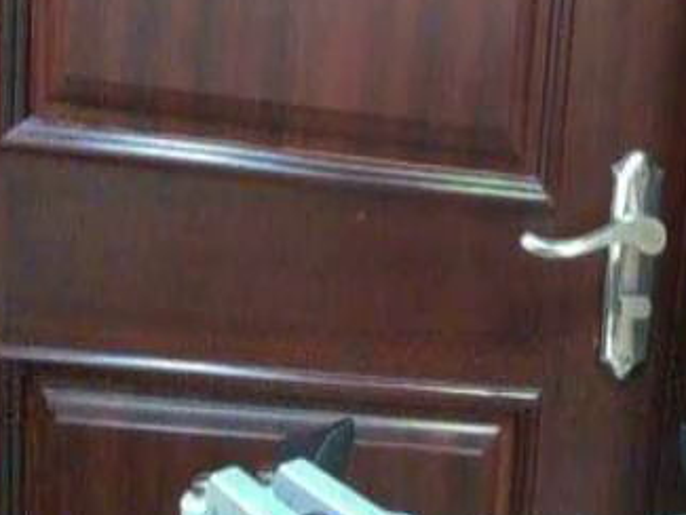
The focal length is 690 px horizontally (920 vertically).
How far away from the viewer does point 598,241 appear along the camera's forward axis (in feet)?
1.663

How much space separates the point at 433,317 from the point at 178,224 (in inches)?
8.37

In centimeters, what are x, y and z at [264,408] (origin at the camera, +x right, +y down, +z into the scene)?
(-6.1, 9.4, 60.1)

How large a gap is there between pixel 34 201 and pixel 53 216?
0.053 feet

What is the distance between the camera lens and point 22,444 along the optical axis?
0.628 m

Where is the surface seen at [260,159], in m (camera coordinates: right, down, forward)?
(-0.063, -0.060, 0.573)

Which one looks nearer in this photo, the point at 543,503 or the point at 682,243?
the point at 682,243

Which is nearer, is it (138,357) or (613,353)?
(613,353)

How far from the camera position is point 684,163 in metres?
0.527

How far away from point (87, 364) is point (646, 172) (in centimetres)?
47.1

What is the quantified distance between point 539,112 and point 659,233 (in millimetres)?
121

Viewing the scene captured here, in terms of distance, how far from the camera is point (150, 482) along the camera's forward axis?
0.622 m

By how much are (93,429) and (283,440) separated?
0.505 ft

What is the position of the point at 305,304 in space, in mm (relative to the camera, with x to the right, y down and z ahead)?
(-28, 29, 585)

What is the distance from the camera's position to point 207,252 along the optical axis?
0.588 metres

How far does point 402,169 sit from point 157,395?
0.804 ft

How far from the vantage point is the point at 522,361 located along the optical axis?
56.9cm

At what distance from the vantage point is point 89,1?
57.5 cm

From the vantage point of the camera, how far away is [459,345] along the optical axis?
0.574 metres

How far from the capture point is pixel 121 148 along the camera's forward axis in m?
0.584

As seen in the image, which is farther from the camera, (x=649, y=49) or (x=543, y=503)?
(x=543, y=503)
